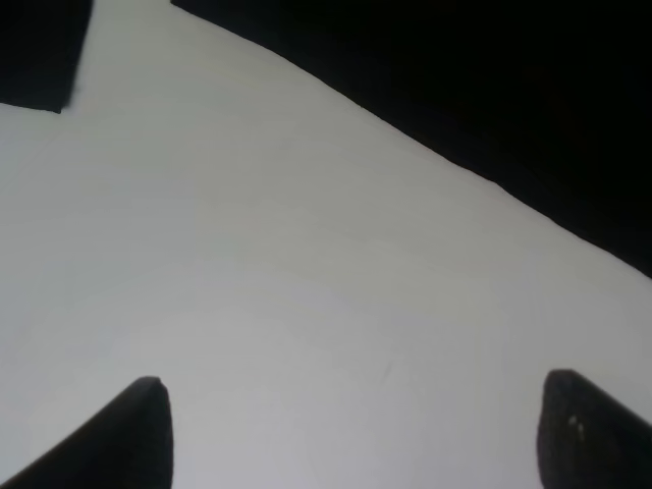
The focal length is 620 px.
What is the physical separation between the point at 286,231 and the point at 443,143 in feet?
0.25

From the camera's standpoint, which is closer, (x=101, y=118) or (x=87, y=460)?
(x=87, y=460)

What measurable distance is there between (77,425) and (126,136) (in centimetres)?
14.5

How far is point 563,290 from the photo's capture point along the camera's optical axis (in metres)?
0.25

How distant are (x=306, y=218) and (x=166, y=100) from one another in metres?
0.08

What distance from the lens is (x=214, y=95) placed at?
0.27 metres

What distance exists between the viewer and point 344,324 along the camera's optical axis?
0.27 metres

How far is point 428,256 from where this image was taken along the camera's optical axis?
10.15 inches

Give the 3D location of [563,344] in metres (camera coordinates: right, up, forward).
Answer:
(0.093, -0.039, 0.250)

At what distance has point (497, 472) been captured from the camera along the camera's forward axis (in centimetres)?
26.5

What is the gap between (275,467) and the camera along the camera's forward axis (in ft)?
0.95

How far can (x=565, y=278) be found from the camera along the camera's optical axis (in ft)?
0.81

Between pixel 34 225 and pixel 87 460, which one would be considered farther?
pixel 34 225

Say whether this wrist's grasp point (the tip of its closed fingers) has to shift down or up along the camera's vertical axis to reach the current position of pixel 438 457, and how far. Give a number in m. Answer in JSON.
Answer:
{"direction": "down", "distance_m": 0.061}

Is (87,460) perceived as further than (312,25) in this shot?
No

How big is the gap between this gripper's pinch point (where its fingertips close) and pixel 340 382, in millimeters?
155

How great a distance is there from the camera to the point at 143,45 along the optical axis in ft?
0.90

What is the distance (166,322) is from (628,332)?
199 millimetres

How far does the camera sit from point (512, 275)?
25.1cm

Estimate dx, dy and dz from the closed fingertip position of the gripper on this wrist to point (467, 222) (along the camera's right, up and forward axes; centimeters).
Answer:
(5.2, 4.1, 12.9)

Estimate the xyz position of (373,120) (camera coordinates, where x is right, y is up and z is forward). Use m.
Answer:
(0.017, 0.053, 0.256)

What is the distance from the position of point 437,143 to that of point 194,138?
107 millimetres

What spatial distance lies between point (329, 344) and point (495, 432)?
0.260ft

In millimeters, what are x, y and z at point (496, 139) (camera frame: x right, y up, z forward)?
(66, 44, 247)

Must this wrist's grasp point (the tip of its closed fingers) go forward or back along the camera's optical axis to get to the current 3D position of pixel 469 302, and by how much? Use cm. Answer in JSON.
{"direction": "forward", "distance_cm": 13.3}
